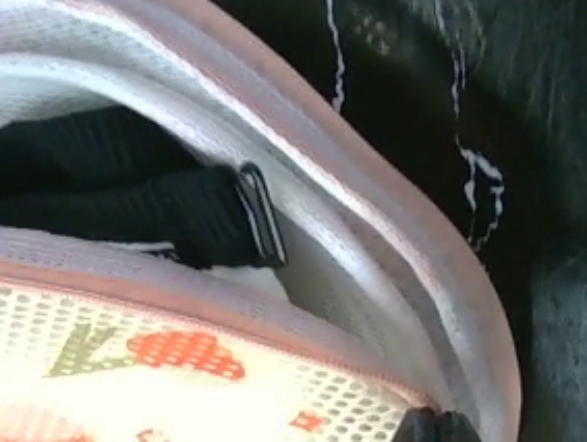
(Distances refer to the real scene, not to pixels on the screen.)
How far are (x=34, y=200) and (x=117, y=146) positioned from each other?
1.8 centimetres

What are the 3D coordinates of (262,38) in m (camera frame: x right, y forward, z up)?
(-0.006, 0.175, 0.037)

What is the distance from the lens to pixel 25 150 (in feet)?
0.517

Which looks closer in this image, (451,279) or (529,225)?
(451,279)

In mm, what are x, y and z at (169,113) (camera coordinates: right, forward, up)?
(-19, 140, 17)

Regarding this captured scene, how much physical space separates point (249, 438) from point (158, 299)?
1.33 inches

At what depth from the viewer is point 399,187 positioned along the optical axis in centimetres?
14.2

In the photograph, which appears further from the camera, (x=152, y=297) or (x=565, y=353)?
(x=565, y=353)

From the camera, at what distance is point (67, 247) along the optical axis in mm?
147

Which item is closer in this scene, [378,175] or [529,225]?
[378,175]

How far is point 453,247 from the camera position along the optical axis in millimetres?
142

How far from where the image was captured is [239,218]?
141 millimetres

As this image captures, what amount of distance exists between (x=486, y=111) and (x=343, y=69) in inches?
1.20

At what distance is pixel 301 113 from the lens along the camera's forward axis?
140 millimetres

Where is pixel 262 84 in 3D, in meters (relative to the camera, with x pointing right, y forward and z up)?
(-0.005, 0.141, 0.022)

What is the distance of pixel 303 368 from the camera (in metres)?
0.141

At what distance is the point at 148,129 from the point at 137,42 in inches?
0.58

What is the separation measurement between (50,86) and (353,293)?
0.202ft

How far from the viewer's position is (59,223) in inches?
5.97

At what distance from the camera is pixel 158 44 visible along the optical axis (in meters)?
0.138

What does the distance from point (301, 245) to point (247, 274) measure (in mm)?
12
